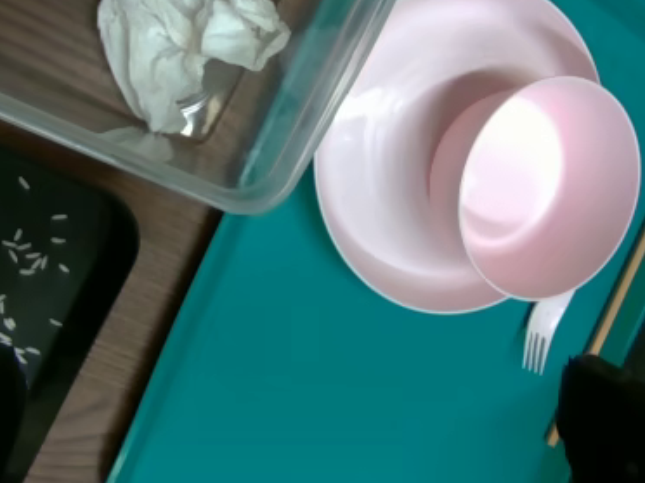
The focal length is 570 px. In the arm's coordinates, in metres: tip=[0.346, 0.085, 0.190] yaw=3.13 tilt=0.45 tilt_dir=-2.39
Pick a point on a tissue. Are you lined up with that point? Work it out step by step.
Tissue: pixel (189, 12)
Where the gripper would land: (160, 185)
Gap right in the image ≈ 0.013 m
Gap up in the image ≈ 0.082 m
Image right, in the arm's axes = (cos(yaw), sin(yaw)) = (cos(3.13), sin(3.13)) = (-1.000, 0.012)
Image up, in the arm's axes = (-sin(yaw), cos(yaw)) = (-0.012, -1.000)
Move = gap right × image right + gap up × image up = 0.013 × (-1.000, 0.012) + 0.082 × (-0.012, -1.000) = (-0.014, -0.082) m
Goal = tip + move = (0.346, 0.085) + (-0.014, -0.082) = (0.332, 0.003) m
Distance to move = √((-0.014)² + (-0.082)²) = 0.083 m
Lined up (within 0.02 m)? 0.083 ≥ 0.02, so no
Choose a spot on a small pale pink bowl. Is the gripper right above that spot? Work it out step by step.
Small pale pink bowl: pixel (536, 172)
Where the gripper would land: (160, 185)
Gap right in the image ≈ 0.224 m
Gap up in the image ≈ 0.001 m
Image right, in the arm's axes = (cos(yaw), sin(yaw)) = (cos(3.13), sin(3.13)) = (-1.000, 0.012)
Image up, in the arm's axes = (-sin(yaw), cos(yaw)) = (-0.012, -1.000)
Move = gap right × image right + gap up × image up = 0.224 × (-1.000, 0.012) + 0.001 × (-0.012, -1.000) = (-0.224, 0.002) m
Goal = tip + move = (0.346, 0.085) + (-0.224, 0.002) = (0.122, 0.087) m
Distance to move = √((-0.224)² + 0.002²) = 0.224 m
Lined up (within 0.02 m)? 0.224 ≥ 0.02, so no
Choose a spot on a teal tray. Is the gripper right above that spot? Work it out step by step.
Teal tray: pixel (319, 388)
Where the gripper would land: (160, 185)
Gap right in the image ≈ 0.087 m
Gap up in the image ≈ -0.124 m
Image right, in the arm's axes = (cos(yaw), sin(yaw)) = (cos(3.13), sin(3.13)) = (-1.000, 0.012)
Image up, in the arm's axes = (-sin(yaw), cos(yaw)) = (-0.012, -1.000)
Move = gap right × image right + gap up × image up = 0.087 × (-1.000, 0.012) + (-0.124) × (-0.012, -1.000) = (-0.086, 0.125) m
Goal = tip + move = (0.346, 0.085) + (-0.086, 0.125) = (0.260, 0.210) m
Distance to move = √((-0.086)² + 0.125²) = 0.152 m
Lined up (within 0.02 m)? 0.152 ≥ 0.02, so no
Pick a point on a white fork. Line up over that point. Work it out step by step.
White fork: pixel (552, 314)
Where the gripper would land: (160, 185)
Gap right in the image ≈ 0.245 m
Gap up in the image ≈ -0.093 m
Image right, in the arm's axes = (cos(yaw), sin(yaw)) = (cos(3.13), sin(3.13)) = (-1.000, 0.012)
Image up, in the arm's axes = (-sin(yaw), cos(yaw)) = (-0.012, -1.000)
Move = gap right × image right + gap up × image up = 0.245 × (-1.000, 0.012) + (-0.093) × (-0.012, -1.000) = (-0.244, 0.096) m
Goal = tip + move = (0.346, 0.085) + (-0.244, 0.096) = (0.102, 0.181) m
Distance to move = √((-0.244)² + 0.096²) = 0.262 m
Lined up before moving (within 0.02 m)? 0.262 ≥ 0.02, so no
